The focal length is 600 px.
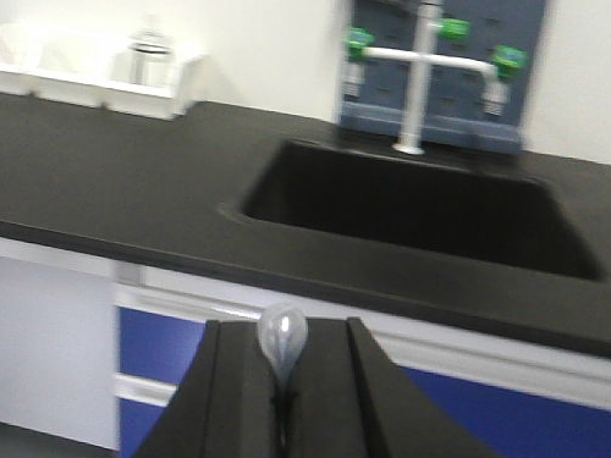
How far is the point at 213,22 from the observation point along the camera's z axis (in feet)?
4.410

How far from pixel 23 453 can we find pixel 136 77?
0.874m

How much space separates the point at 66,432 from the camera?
54.48 inches

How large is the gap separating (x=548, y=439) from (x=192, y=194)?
1.873 feet

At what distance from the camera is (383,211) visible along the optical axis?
3.896 feet

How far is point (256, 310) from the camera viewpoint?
0.747 meters

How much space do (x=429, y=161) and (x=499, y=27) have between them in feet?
1.027

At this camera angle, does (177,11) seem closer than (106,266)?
No

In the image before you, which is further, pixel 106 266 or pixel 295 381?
pixel 106 266

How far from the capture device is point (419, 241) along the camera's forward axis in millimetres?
1188

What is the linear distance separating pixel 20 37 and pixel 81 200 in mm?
790

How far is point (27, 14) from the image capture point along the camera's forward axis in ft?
4.567

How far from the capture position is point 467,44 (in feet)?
4.043

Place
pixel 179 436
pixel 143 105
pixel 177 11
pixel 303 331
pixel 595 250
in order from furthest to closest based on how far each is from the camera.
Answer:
1. pixel 177 11
2. pixel 143 105
3. pixel 595 250
4. pixel 303 331
5. pixel 179 436

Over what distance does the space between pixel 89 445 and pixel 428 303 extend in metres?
1.024

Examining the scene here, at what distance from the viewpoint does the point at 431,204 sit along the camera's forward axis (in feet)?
3.849

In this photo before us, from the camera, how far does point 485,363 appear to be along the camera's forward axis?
73.7 centimetres

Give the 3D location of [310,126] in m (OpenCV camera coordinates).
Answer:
(0.012, -0.225, 1.310)

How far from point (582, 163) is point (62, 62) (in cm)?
114.5

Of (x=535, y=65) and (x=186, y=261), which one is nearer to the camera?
(x=186, y=261)

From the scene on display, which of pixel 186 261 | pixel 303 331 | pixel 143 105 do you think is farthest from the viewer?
pixel 143 105

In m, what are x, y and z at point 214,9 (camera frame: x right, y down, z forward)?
(-0.204, -0.494, 1.331)

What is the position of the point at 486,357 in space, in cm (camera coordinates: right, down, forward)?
(21.4, 15.1, 73.4)
